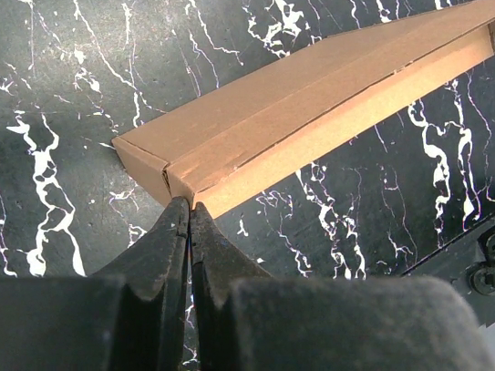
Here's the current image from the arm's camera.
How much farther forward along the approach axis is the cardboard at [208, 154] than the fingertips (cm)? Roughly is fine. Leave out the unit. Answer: 3
